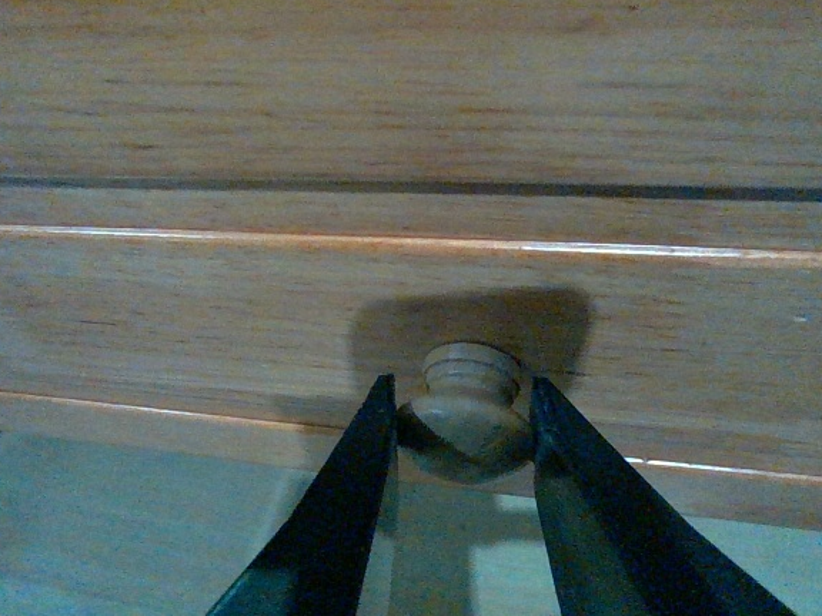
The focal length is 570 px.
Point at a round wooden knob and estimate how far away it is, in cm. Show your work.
Position in the image: (468, 421)
Opposite edges: (465, 342), (465, 482)
Apparent span = 482 - 342 = 140 px
True span: about 2.3 cm
Depth = focal length * true span / apparent span = 570 * 2.3 / 140 = 9.4 cm
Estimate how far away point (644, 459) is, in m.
0.125
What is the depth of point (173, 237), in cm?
9.3
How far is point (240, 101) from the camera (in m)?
0.070
